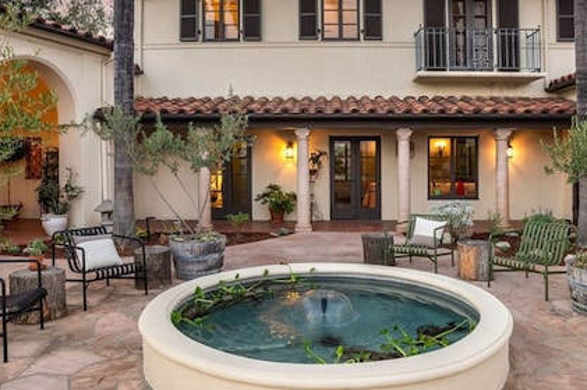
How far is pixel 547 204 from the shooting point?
12.4 metres

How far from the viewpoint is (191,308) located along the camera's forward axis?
17.0 feet

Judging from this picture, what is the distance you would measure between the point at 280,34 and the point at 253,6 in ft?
3.50

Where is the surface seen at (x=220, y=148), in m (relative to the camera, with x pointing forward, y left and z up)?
(7.37, 1.16, 0.76)

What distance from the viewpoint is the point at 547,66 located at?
40.0 feet

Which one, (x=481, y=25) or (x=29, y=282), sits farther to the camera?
(x=481, y=25)

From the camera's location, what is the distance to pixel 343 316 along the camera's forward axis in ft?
16.6

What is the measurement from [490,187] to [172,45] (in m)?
9.75

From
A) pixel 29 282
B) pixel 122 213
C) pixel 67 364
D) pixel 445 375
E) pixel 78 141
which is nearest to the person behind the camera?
pixel 445 375

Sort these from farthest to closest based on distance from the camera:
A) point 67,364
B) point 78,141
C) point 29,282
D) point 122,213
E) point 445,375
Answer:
point 78,141, point 122,213, point 29,282, point 67,364, point 445,375

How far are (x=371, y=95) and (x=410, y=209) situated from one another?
334cm

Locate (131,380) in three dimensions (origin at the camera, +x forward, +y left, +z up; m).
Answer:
(3.83, 1.30, -1.50)

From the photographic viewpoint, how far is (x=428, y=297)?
17.9 ft

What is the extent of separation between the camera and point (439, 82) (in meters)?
12.3

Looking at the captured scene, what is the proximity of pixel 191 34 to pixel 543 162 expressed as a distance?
10.5 m

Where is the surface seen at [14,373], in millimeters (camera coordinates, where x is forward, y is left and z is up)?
(3982, 2319, -1488)

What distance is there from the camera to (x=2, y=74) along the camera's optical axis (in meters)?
3.59

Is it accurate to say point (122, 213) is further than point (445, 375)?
Yes

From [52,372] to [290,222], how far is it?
8.72 metres

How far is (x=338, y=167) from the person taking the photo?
1253 cm

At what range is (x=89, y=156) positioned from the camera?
1107 centimetres

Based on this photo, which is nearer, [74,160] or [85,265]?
[85,265]

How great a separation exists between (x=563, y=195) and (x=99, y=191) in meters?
12.3
